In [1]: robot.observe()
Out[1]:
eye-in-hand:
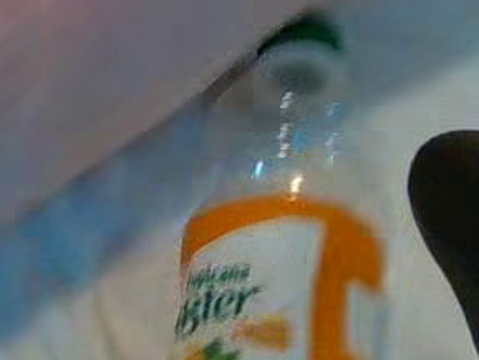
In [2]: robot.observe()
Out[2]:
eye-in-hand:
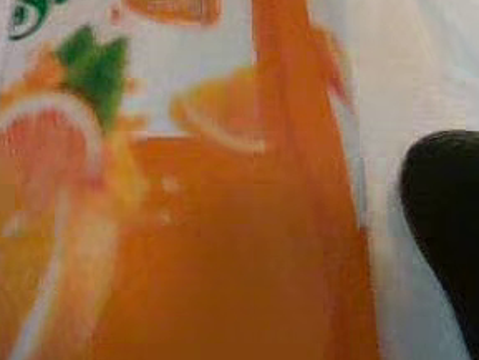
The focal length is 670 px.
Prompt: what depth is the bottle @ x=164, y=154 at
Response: 7.0 cm

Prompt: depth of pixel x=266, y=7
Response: 7.9 cm

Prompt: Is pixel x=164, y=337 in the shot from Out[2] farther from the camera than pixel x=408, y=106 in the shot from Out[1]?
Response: no

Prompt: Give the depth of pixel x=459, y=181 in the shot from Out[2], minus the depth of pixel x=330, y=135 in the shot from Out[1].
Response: -15.3 cm

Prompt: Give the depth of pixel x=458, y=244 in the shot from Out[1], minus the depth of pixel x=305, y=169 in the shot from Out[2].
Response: 2.1 cm

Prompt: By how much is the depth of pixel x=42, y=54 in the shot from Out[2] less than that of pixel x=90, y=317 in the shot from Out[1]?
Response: 13.2 cm

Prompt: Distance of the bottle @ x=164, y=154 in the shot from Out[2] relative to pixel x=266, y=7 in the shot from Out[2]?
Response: 2.3 cm

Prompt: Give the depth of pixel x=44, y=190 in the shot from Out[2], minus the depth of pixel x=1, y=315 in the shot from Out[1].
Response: -13.6 cm

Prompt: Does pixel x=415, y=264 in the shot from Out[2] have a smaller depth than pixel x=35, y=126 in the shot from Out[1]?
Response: yes

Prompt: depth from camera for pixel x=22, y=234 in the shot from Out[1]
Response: 21.9 cm

